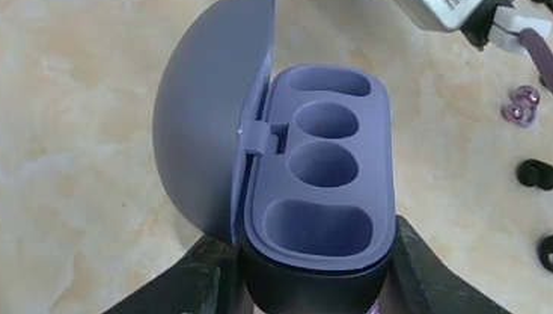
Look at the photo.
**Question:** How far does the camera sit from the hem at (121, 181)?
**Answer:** No hem in view, so I can't say.

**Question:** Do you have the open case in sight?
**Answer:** Yep.

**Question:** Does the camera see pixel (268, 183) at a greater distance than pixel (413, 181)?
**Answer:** Nope.

